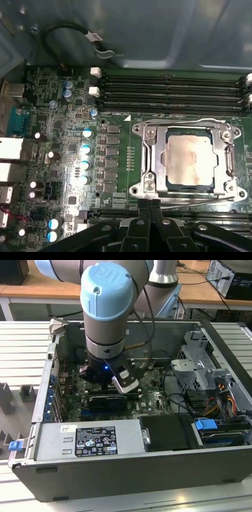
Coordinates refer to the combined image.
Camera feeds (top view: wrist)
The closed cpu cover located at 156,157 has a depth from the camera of 18.2 cm.
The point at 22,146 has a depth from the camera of 16.7 cm.
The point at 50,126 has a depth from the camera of 19.9 cm.
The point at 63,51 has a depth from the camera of 19.2 cm.
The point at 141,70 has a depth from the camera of 21.1 cm.
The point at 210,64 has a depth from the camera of 20.0 cm.
